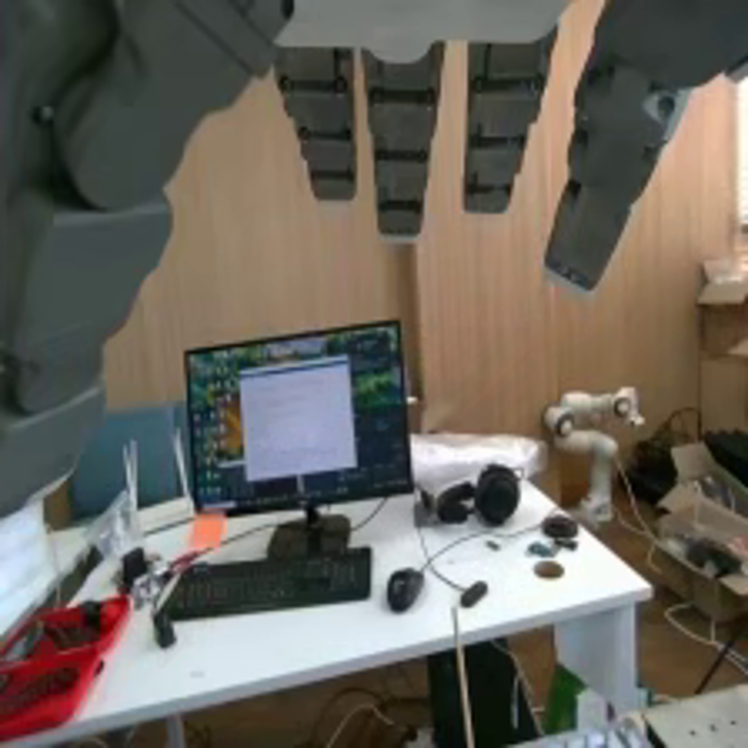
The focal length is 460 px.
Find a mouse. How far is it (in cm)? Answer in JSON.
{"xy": [402, 589], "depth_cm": 88.3}
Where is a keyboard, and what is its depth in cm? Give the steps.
Location: (205, 589)
Edges: (170, 595), (369, 574)
Size in the image = √((369 - 170)² + (595 - 574)²) = 200 px
Physical size ≈ 43.5 cm
Depth = focal length × physical size / size in the image = 460 × 43.5 / 200 = 100.0 cm
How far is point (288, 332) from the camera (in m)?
2.643
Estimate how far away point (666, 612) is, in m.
1.985
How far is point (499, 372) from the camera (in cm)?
266.3
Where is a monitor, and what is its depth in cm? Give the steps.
Location: (308, 422)
Edges: (191, 439), (407, 414)
Size in the image = √((407 - 191)² + (439 - 414)²) = 217 px
Physical size ≈ 53.8 cm
Depth = focal length × physical size / size in the image = 460 × 53.8 / 217 = 114.0 cm
